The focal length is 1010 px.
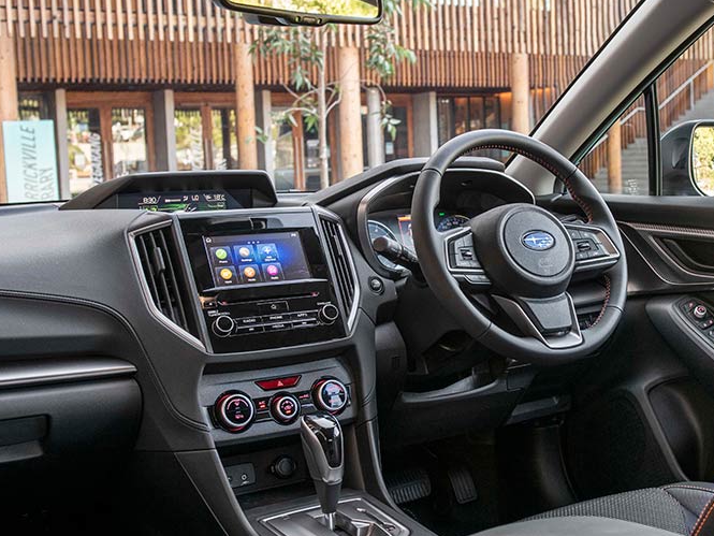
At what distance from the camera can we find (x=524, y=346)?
2010mm

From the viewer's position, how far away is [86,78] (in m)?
5.19

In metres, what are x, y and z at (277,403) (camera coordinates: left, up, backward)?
(0.16, -0.28, -2.12)

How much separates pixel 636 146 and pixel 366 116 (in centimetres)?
188

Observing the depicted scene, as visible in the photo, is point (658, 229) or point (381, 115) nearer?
point (658, 229)

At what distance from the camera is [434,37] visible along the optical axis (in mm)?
4724

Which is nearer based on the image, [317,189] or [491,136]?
[491,136]

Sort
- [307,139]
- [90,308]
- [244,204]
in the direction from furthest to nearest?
[307,139]
[244,204]
[90,308]

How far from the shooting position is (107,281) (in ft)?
6.60

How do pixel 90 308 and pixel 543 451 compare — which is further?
pixel 543 451

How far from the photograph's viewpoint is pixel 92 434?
2035mm

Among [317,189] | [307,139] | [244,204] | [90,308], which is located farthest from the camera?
[307,139]

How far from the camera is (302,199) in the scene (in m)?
2.61

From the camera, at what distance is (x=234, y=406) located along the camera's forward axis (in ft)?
6.78

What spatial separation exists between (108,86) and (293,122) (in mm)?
981

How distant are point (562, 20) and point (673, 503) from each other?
7.71 feet

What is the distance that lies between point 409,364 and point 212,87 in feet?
9.66

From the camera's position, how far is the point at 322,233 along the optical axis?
2.26 meters

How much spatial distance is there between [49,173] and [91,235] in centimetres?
133

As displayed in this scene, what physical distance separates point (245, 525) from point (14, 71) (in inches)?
145

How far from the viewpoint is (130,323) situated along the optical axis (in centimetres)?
201

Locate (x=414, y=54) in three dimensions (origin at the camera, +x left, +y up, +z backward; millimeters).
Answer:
(-267, 986, -4635)

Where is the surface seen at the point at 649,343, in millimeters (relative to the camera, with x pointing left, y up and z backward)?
(-757, -195, -2578)
